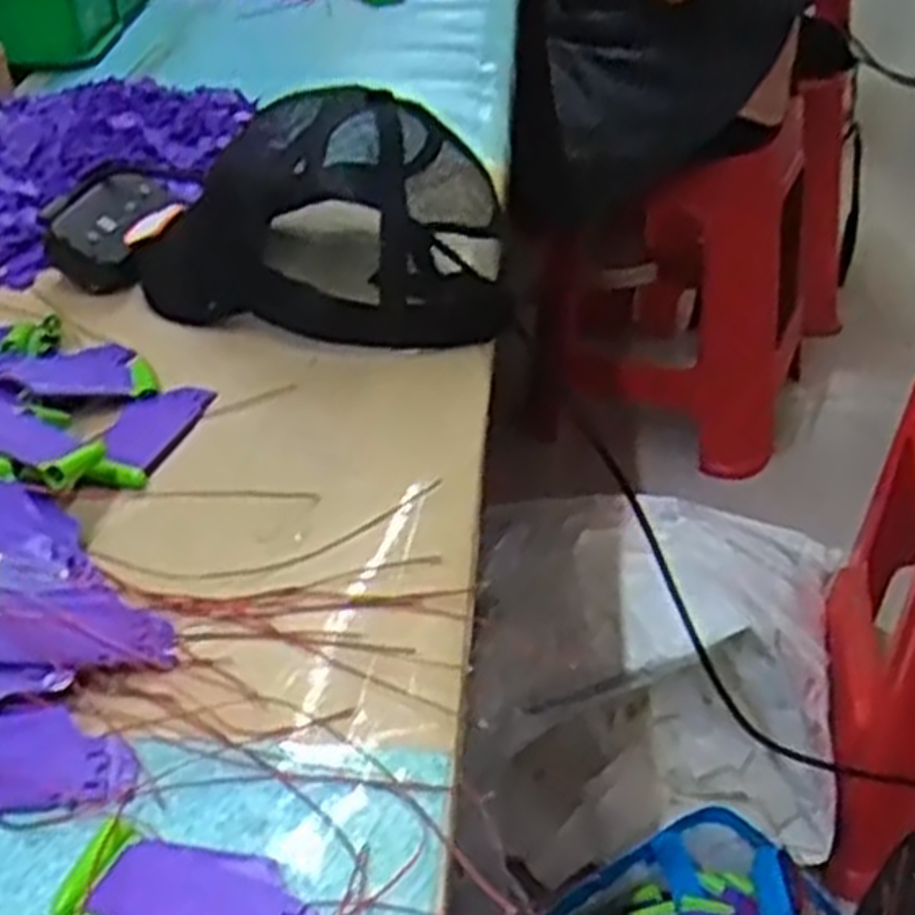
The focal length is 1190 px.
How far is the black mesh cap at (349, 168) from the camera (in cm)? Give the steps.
Edges: (141, 241), (500, 241)
Real size ≈ 21.1 cm
Size in pixels = 500 − 141 = 359 px
Depth = focal length × real size ÷ size in pixels = 1190 × 21.1 ÷ 359 = 69.9 cm
